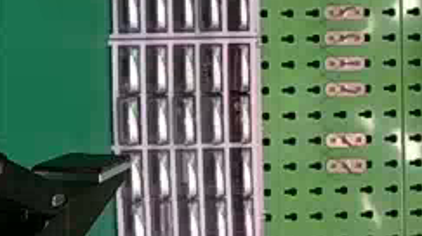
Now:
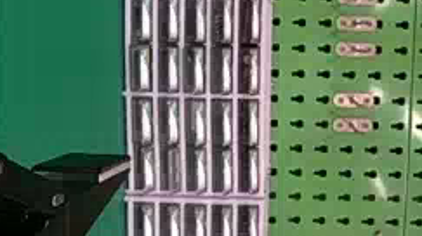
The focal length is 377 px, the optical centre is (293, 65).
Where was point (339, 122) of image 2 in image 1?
[332, 163]
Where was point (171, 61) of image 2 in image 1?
[160, 113]
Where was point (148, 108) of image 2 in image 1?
[138, 162]
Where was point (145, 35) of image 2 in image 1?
[133, 87]
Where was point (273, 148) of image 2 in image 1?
[267, 193]
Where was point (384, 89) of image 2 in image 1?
[375, 127]
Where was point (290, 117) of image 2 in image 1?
[283, 160]
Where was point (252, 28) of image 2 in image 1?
[242, 76]
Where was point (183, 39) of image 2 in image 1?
[172, 89]
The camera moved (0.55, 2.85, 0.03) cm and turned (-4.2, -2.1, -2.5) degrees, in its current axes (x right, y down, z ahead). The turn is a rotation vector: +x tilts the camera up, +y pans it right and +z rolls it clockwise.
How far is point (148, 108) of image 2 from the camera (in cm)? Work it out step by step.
In image 1: (138, 162)
Lens distortion: small
With the camera's turn undone = (138, 162) rotated by (4.2, 2.1, 2.5) degrees = (153, 126)
Disparity in y = 126 - 108 = 18 px
Pixels from centre = 126 - 65 = 61 px
Depth = (focal length * move down - pixels from centre * move ahead) / disparity = (377 * 2.85 - 61 * 0.03) / 18 = (1074.45 - 1.83) / 18 = 1072.62 / 18 = 59.6 cm
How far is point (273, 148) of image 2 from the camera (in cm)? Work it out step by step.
In image 1: (267, 193)
Lens distortion: small
With the camera's turn undone = (267, 193) rotated by (4.2, 2.1, 2.5) degrees = (276, 162)
Disparity in y = 162 - 148 = 14 px
Pixels from centre = 162 - 65 = 97 px
Depth = (focal length * move down - pixels from centre * move ahead) / disparity = (377 * 2.85 - 97 * 0.03) / 14 = (1074.45 - 2.91) / 14 = 1071.54 / 14 = 76.5 cm
